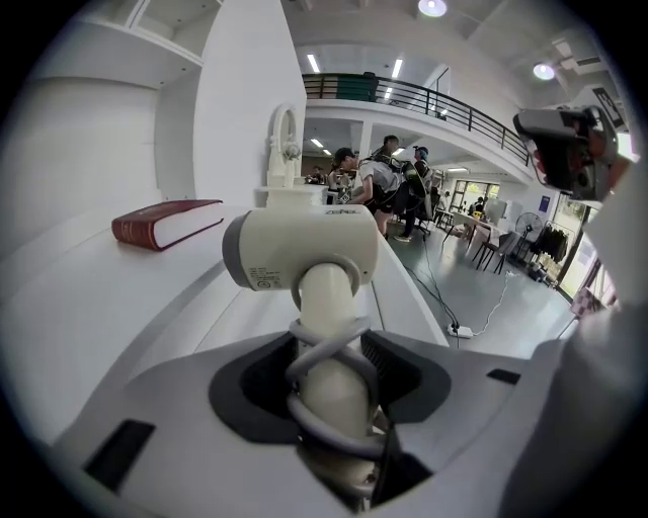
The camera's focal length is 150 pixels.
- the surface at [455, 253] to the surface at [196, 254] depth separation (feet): 8
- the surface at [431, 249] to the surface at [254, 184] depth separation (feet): 5
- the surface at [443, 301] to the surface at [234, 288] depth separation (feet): 4
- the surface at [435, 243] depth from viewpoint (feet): 9
